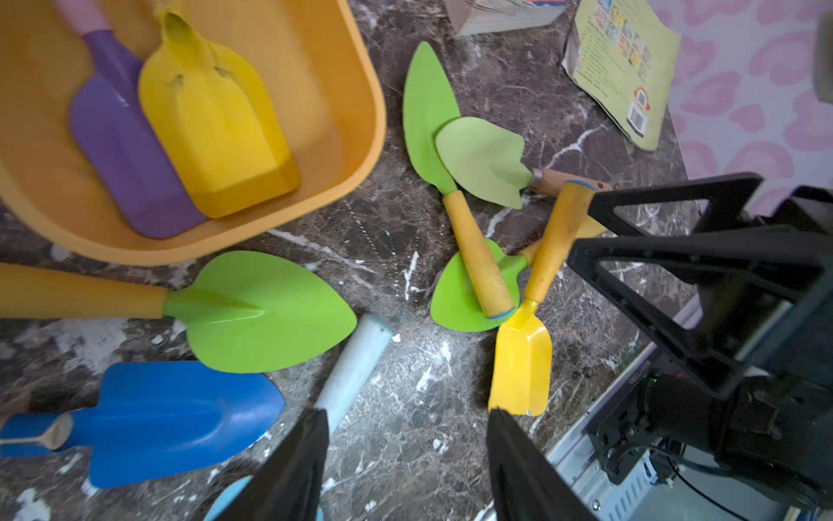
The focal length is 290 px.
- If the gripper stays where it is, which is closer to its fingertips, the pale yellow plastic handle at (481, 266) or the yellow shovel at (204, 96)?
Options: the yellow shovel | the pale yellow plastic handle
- the pale yellow plastic handle
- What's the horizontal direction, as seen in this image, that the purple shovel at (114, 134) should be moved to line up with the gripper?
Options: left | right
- right
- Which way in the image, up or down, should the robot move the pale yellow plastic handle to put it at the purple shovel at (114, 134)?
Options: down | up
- up
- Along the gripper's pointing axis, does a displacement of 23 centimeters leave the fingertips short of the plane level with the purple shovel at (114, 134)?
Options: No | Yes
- No
